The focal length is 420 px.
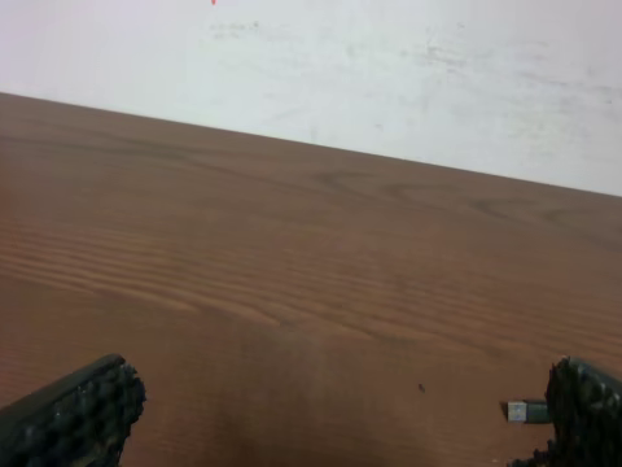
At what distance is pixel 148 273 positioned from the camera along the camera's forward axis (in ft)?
1.145

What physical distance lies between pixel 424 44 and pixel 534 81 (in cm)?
15.0

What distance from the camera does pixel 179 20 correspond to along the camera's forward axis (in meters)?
0.540

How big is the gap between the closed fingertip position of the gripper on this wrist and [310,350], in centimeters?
21.0

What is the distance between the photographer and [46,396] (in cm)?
7.6

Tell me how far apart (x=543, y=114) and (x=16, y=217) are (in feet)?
1.978

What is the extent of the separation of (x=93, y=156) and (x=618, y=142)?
0.669m

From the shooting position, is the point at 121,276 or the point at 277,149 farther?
the point at 277,149

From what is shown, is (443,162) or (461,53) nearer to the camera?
(461,53)

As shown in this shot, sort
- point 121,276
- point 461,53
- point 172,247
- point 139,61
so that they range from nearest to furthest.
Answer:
point 121,276 → point 172,247 → point 461,53 → point 139,61

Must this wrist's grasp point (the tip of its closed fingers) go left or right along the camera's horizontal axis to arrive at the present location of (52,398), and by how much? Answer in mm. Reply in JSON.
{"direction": "left", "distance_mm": 51}

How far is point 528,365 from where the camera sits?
11.99 inches

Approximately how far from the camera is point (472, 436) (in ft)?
0.832

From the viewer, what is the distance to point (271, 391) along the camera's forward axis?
0.269m

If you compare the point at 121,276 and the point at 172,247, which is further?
the point at 172,247

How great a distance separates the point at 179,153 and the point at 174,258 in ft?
0.682

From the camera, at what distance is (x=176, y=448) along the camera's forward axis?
235 millimetres

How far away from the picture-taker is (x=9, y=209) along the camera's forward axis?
399 mm

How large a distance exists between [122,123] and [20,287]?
1.071 ft

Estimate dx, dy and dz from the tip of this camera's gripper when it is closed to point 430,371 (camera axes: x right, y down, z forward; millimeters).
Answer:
(78, 64, 197)

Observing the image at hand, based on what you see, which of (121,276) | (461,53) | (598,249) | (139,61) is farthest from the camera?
(139,61)

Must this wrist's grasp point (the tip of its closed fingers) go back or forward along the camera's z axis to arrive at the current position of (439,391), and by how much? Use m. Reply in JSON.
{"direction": "forward", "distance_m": 0.185}

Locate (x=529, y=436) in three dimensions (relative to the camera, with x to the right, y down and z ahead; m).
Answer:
(0.140, 0.130, 0.256)

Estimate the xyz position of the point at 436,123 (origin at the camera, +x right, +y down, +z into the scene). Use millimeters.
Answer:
(170, -149, 560)

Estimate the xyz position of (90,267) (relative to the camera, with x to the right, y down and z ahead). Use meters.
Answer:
(-0.174, 0.027, 0.346)

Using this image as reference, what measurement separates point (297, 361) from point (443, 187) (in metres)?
0.341

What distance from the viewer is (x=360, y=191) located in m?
0.503
